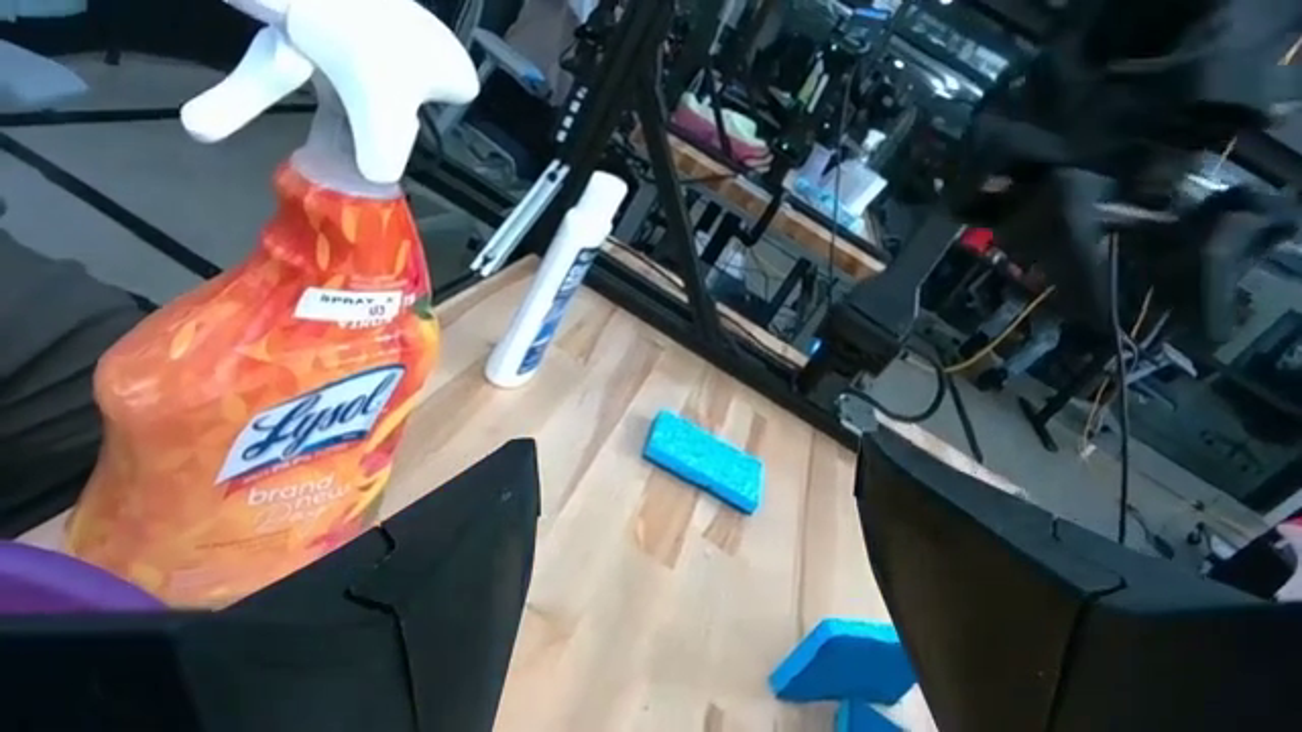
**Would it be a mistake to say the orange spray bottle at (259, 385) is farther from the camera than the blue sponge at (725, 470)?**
yes

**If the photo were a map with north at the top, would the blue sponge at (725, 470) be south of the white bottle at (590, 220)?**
yes

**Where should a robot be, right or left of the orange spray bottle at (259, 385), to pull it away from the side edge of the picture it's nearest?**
right

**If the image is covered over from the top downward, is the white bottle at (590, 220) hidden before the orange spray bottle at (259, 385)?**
yes

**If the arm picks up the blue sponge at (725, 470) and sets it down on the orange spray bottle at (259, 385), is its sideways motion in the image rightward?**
no

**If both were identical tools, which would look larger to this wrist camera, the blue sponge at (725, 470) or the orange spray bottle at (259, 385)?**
the orange spray bottle

